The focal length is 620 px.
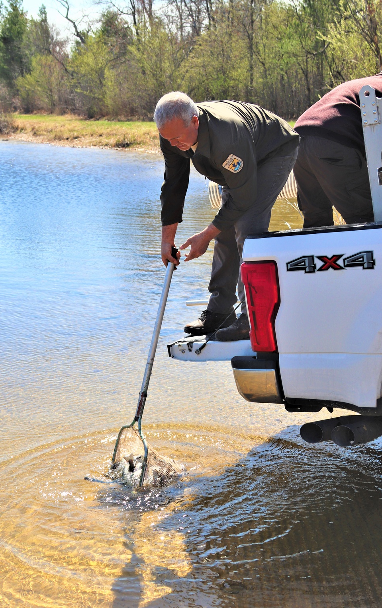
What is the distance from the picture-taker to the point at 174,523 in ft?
9.23

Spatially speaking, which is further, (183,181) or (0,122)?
(0,122)

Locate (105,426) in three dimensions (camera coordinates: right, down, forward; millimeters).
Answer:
(-524, 754, 3794)

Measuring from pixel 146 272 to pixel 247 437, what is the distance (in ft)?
13.9

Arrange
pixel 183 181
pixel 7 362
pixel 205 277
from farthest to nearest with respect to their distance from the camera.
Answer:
pixel 205 277 > pixel 7 362 > pixel 183 181

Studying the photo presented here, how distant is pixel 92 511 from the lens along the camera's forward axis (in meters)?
2.94

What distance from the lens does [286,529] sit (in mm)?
2752

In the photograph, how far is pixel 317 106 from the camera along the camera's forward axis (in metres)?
3.65

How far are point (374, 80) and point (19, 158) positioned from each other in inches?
924

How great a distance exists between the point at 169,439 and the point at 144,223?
7.97m

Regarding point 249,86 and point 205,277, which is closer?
point 205,277

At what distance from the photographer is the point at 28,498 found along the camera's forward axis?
305cm

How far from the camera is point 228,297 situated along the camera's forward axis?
412 cm

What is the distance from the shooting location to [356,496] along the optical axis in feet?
9.78

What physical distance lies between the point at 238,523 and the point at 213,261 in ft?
6.24

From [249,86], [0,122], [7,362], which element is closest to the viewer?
[7,362]

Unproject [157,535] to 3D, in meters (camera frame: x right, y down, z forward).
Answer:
(-0.15, 1.02, 2.72)

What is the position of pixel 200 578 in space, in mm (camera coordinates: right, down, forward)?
(38, 1086, 2440)

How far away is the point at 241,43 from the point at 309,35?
547cm

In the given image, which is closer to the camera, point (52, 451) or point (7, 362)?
point (52, 451)

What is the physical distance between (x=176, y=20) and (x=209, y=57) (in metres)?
9.55

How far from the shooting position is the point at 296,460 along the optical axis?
3353mm

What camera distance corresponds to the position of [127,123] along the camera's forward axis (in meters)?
40.5
